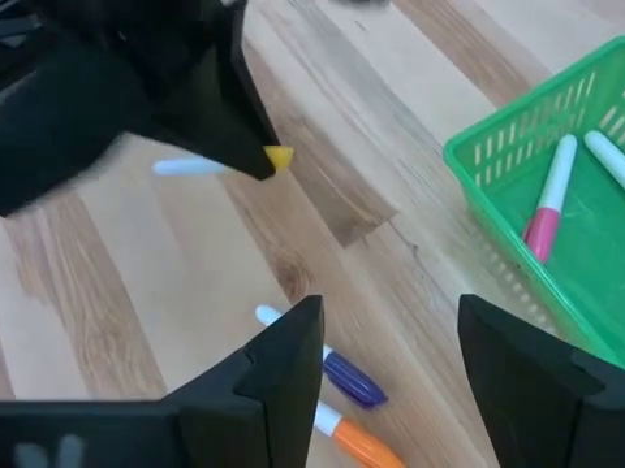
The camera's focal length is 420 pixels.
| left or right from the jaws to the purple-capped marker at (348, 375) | left |
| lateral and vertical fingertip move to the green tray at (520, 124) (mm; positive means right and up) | (76, 34) |
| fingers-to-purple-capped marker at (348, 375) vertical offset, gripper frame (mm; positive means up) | -90 |
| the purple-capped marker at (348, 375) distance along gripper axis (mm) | 85 |
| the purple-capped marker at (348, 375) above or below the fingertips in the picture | below |
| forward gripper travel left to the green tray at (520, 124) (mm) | 126 |
